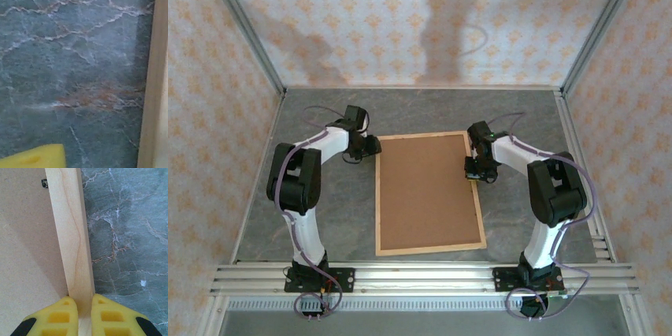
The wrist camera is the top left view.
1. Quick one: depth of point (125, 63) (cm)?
10.6 cm
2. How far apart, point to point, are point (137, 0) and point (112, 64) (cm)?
2.4 cm
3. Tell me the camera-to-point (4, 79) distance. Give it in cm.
10.1 cm
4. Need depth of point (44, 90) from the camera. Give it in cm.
10.4 cm
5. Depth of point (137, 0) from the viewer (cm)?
10.1 cm
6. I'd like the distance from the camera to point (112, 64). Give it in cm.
10.5 cm
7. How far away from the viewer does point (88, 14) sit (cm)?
10.0 cm
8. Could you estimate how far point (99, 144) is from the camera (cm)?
11.2 cm
